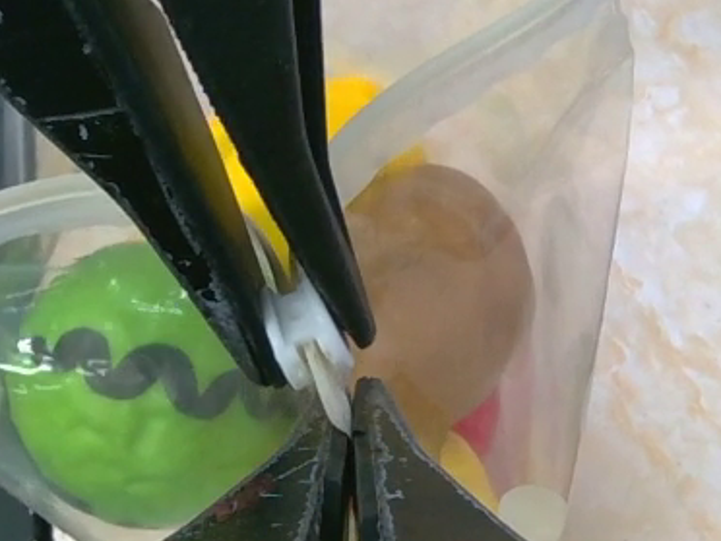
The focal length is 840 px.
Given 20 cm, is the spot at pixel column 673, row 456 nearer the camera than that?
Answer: No
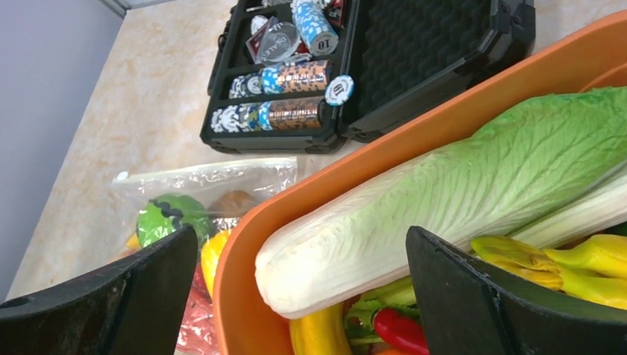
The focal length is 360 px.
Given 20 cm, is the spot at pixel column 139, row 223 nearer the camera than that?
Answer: No
